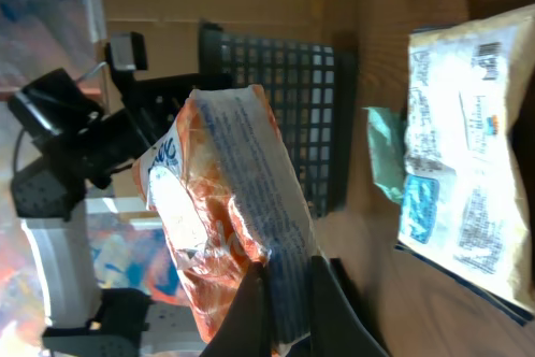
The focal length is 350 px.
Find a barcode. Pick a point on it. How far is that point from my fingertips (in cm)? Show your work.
Where the fingertips would meet: pixel (278, 290), depth ≈ 9.5 cm
Barcode: pixel (489, 50), depth ≈ 22.5 cm
Ahead = object depth - fingertip depth = 22.5 - 9.5 = 13.0 cm
Right of the fingertips ≈ 13.7 cm
Down from the fingertips ≈ -10.8 cm
Straight-line distance = √(ahead² + right² + down²) = √(13.0² + 13.7² + (-10.8)²) = 21.8 cm
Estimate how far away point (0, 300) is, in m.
1.157
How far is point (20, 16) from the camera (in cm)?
92.6
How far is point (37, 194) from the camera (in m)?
0.412
